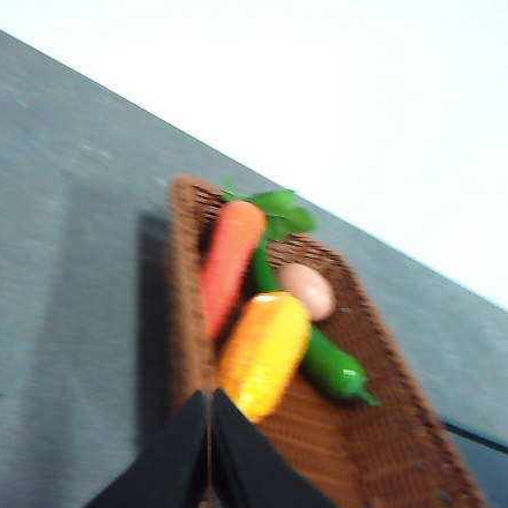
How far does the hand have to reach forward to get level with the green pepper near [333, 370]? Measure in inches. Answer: 9.0
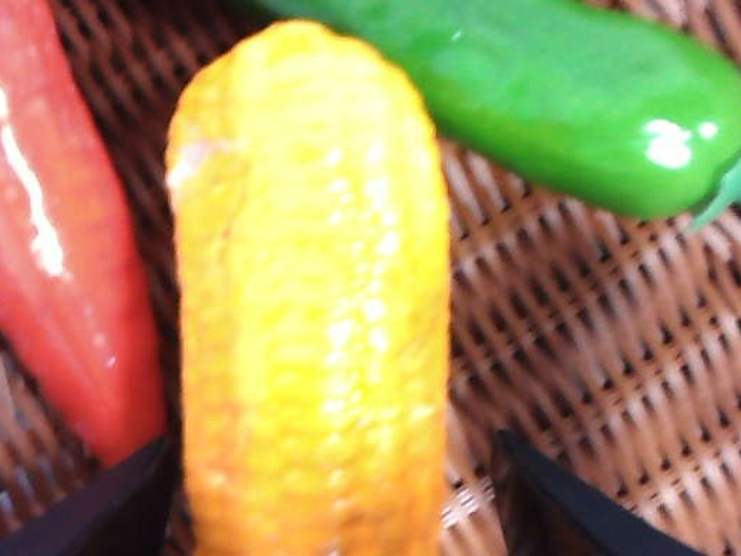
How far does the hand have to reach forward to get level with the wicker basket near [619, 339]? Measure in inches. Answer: 1.0
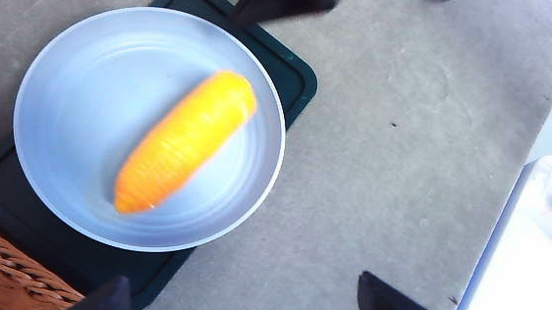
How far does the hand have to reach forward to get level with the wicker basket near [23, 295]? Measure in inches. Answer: 5.1
